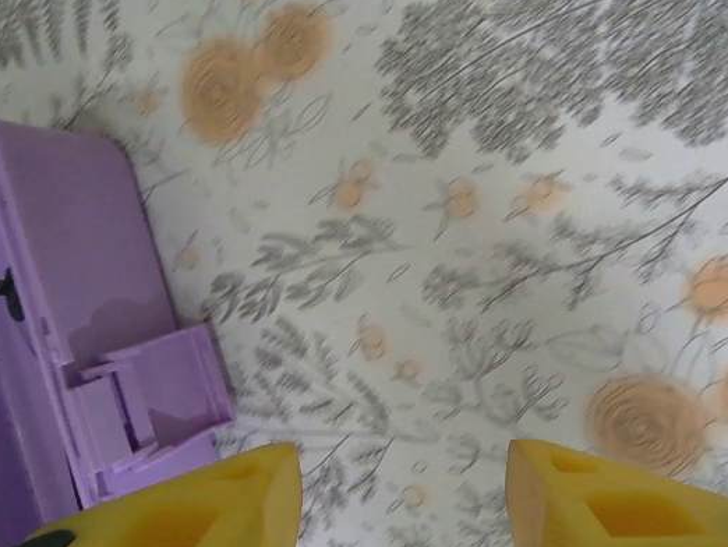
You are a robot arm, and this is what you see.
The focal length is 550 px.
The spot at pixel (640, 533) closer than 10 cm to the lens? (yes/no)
Yes

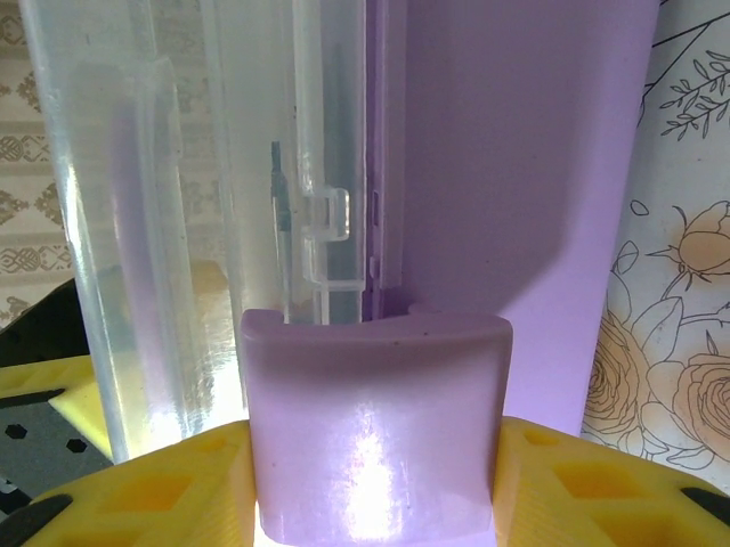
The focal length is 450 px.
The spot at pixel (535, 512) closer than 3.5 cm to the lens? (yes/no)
No

